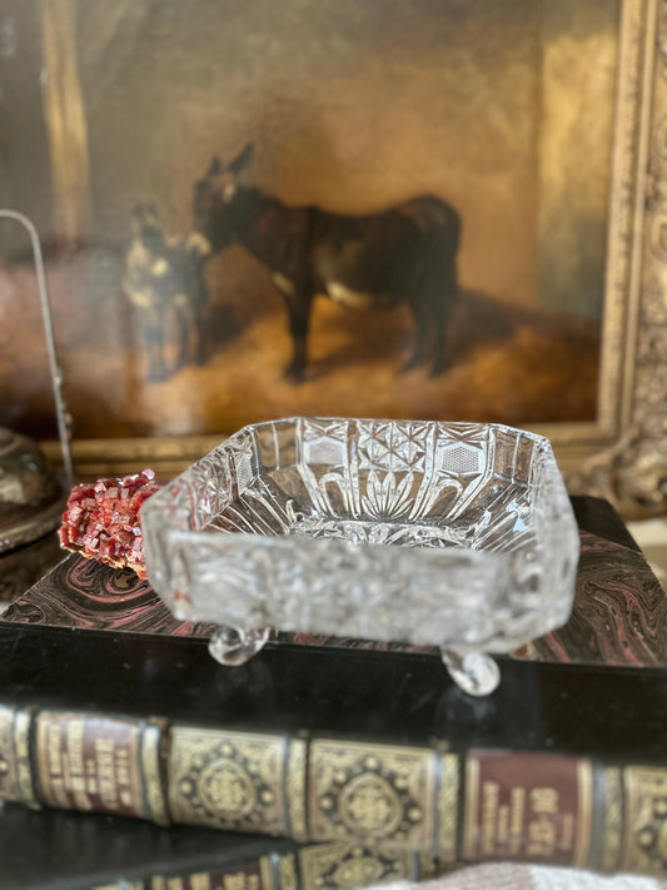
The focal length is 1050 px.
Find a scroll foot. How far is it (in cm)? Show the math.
Location: (237, 644)
Endpoints: (209, 651), (268, 636)
Size in pixels = √((268 − 209)² + (651 − 636)²) = 61 px
Physical size ≈ 1.9 cm
Depth = focal length × physical size ÷ size in pixels = 1050 × 1.9 ÷ 61 = 32.7 cm
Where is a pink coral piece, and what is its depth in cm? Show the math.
Location: (109, 521)
Endpoints: (89, 558), (144, 470)
Size in pixels = √((144 − 89)² + (558 − 470)²) = 104 px
Physical size ≈ 3.9 cm
Depth = focal length × physical size ÷ size in pixels = 1050 × 3.9 ÷ 104 = 39.4 cm
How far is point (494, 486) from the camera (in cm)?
39.9
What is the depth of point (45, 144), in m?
0.579
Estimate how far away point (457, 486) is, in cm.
40.7
